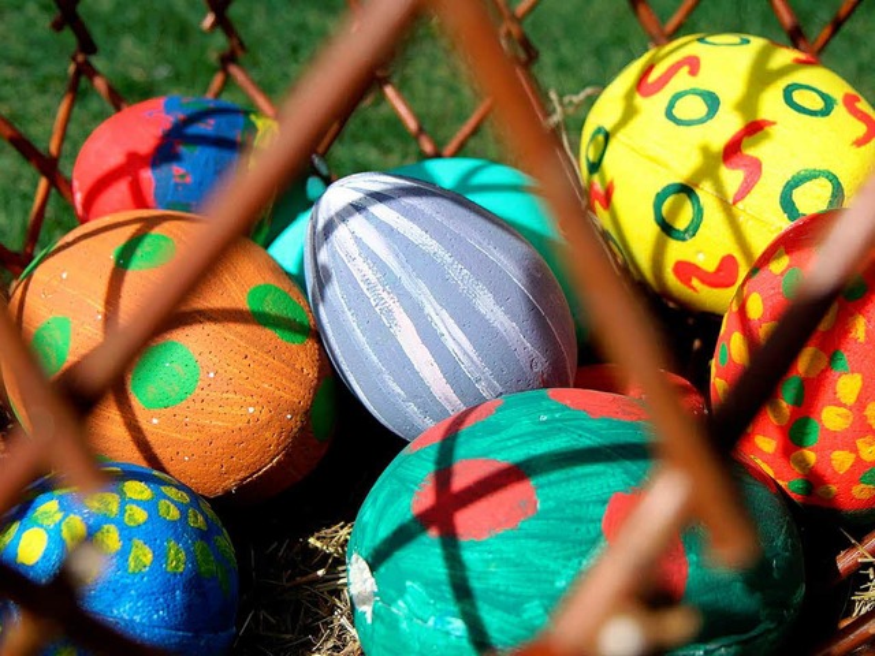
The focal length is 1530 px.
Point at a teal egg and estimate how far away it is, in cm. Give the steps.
Pixel: (479, 190)
Edge pixels: (301, 212), (553, 220)
Size in pixels = sqrt((553 - 301)^2 + (220 - 212)^2) = 252 px
True size ≈ 5.5 cm
Depth = focal length * true size / size in pixels = 1530 * 5.5 / 252 = 33.4 cm
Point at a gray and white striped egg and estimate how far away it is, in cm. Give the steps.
Pixel: (431, 302)
Edge pixels: (313, 217), (568, 384)
Size in pixels = sqrt((568 - 313)^2 + (384 - 217)^2) = 305 px
True size ≈ 5.8 cm
Depth = focal length * true size / size in pixels = 1530 * 5.8 / 305 = 29.1 cm
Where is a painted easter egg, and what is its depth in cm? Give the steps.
Pixel: (196, 366)
Edge pixels: (51, 252), (321, 454)
Size in pixels = sqrt((321 - 51)^2 + (454 - 252)^2) = 337 px
True size ≈ 6.6 cm
Depth = focal length * true size / size in pixels = 1530 * 6.6 / 337 = 30.0 cm
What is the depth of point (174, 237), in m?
0.307
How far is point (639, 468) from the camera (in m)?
0.256
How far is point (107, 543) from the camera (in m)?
0.269
